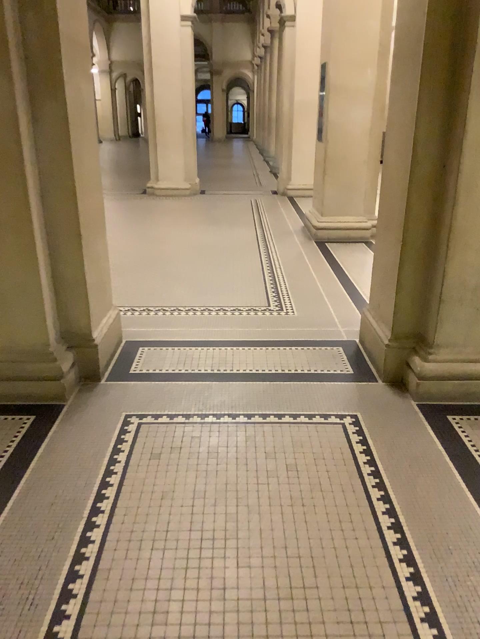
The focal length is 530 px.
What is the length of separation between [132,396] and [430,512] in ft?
5.30

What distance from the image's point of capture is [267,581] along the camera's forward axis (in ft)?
5.85

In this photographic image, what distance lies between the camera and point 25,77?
254 centimetres

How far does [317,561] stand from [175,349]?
193 centimetres

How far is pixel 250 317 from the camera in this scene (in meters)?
4.13

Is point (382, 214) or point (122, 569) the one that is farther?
point (382, 214)

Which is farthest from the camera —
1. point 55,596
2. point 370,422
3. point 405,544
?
point 370,422

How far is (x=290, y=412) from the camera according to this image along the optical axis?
2803mm

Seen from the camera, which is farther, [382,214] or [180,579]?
[382,214]

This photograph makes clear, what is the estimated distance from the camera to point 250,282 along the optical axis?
487 cm

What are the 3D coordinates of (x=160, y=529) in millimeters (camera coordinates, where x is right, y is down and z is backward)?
(-298, 819, -2002)

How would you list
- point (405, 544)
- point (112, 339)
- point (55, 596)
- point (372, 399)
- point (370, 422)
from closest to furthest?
point (55, 596) → point (405, 544) → point (370, 422) → point (372, 399) → point (112, 339)

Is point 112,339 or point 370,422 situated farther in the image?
point 112,339

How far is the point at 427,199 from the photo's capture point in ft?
9.11

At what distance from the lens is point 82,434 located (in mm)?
2590

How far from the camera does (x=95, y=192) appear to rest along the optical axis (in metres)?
3.17

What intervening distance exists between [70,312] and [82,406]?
0.56m

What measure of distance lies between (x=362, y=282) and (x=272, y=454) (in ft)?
9.04

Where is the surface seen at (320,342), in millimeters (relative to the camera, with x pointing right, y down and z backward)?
(561, 205, -3678)

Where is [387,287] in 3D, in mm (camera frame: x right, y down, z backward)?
(847, -145, -3025)

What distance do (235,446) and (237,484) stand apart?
27 centimetres

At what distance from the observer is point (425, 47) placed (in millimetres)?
2582

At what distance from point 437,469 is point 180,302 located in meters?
2.61
